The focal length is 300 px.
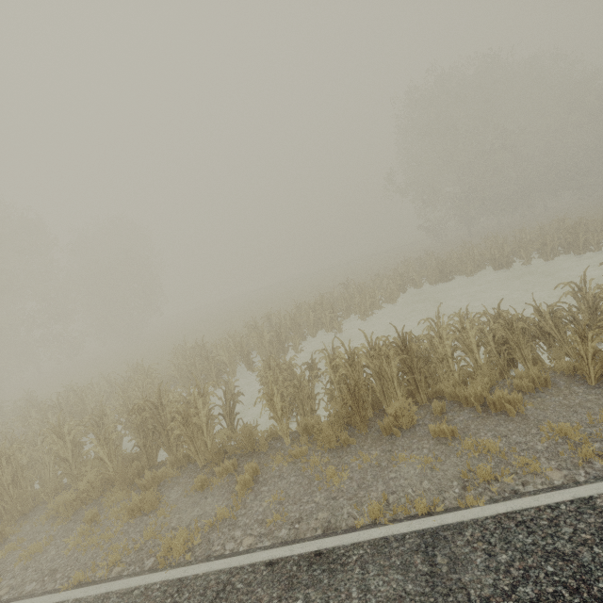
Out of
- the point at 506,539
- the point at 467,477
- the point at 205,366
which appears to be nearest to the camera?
the point at 506,539

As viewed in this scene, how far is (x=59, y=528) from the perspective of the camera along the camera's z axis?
21.8 feet

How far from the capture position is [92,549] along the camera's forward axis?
224 inches

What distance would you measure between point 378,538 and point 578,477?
2892 millimetres

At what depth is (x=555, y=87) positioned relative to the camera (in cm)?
2994

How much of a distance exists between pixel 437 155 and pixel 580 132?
1432 centimetres

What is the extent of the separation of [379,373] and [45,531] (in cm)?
823

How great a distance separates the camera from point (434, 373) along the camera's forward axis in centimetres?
766

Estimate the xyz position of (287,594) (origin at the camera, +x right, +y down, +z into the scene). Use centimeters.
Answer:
(-17, 358, 369)

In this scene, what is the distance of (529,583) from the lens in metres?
3.05

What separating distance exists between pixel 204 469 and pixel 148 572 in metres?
2.33

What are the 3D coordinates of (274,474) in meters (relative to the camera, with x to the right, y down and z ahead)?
(-0.55, 3.54, 6.18)

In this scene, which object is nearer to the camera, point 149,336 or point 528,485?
point 528,485

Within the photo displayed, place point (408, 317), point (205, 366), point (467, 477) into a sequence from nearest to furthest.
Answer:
point (467, 477) < point (205, 366) < point (408, 317)

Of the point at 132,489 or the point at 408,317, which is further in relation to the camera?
the point at 408,317

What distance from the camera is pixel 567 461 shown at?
4445 millimetres

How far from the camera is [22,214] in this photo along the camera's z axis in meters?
29.9

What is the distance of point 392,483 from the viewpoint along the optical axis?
5.04 metres

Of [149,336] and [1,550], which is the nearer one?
[1,550]

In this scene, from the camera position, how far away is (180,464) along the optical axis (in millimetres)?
7617

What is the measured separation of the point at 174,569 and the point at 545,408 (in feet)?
22.5
